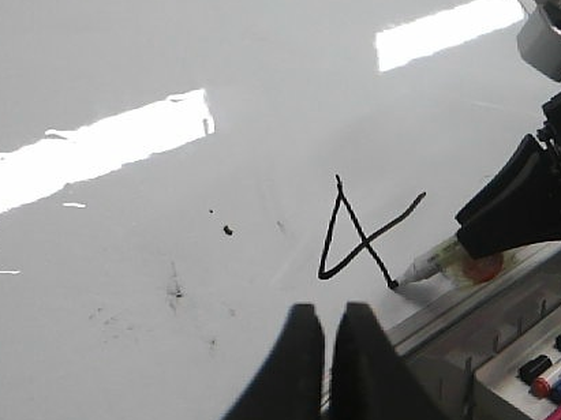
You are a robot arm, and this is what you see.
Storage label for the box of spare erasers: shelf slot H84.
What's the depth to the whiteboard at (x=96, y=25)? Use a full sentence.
The whiteboard at (x=96, y=25) appears at a camera distance of 450 mm.
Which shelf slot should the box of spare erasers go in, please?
Slot H84
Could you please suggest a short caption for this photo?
A robot gripper draws black lines on a whiteboard.
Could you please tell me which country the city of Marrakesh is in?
Morocco
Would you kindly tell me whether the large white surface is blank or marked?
It is marked, with dark lines and a few smudges on it.
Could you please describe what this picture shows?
A black gripper at the right holds a pen-like tool against a shiny whiteboard with a few crossing black strokes, while more pens lie in the lower right corner.
